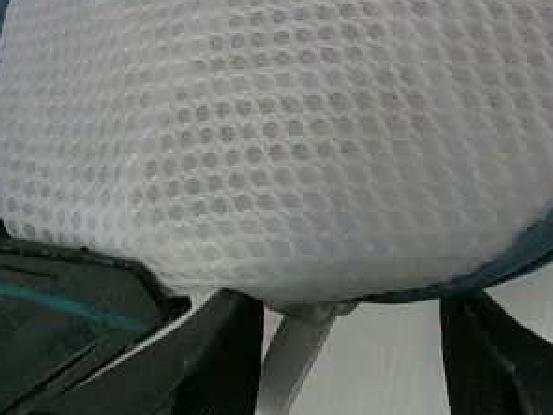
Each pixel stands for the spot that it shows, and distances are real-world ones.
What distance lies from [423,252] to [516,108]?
0.026 m

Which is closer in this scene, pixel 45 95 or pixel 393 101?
pixel 393 101

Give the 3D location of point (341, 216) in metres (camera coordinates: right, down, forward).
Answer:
(0.010, 0.001, 0.114)

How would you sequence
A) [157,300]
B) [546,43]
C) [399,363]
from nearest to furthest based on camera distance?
[546,43] → [157,300] → [399,363]

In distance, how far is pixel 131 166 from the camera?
0.131 m

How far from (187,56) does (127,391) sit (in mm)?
60

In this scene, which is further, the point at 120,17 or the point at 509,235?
the point at 120,17

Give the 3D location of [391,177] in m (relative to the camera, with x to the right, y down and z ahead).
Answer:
(0.018, -0.005, 0.112)

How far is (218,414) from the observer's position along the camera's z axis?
9.8 centimetres

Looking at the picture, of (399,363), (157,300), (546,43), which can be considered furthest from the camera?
(399,363)

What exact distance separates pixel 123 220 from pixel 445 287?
0.188 ft

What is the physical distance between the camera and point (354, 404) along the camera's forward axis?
0.863 feet

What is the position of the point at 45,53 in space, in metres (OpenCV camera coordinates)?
(-0.045, -0.031, 0.149)

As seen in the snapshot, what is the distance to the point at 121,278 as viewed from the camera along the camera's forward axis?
0.133 m

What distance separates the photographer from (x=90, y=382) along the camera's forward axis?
0.094 meters

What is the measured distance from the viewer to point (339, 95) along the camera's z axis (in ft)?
0.371

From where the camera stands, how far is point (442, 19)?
110 mm

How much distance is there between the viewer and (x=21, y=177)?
0.148 meters

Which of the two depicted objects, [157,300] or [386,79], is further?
[157,300]

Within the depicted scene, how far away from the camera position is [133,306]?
0.439 feet

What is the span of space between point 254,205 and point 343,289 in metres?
0.020

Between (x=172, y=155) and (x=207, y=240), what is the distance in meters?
0.016
